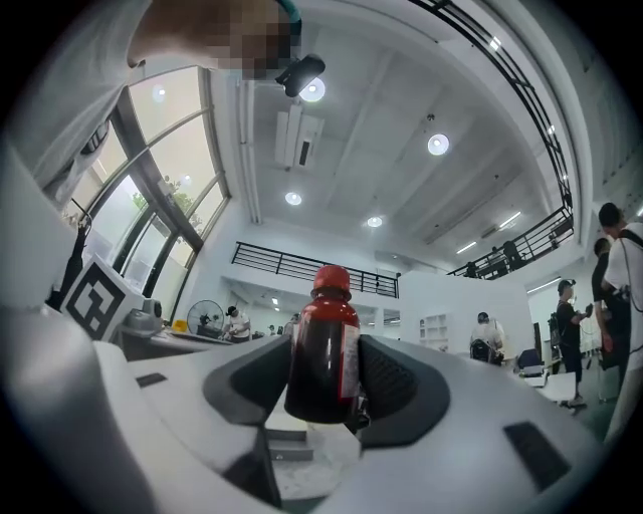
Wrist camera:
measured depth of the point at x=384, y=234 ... 6.51 m
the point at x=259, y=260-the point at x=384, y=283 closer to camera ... the point at x=259, y=260
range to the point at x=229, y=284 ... 4.73 m
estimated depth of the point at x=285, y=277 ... 4.63 m
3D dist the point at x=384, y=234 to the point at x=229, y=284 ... 6.56 m
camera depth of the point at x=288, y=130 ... 2.86 m
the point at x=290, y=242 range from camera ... 5.30 m
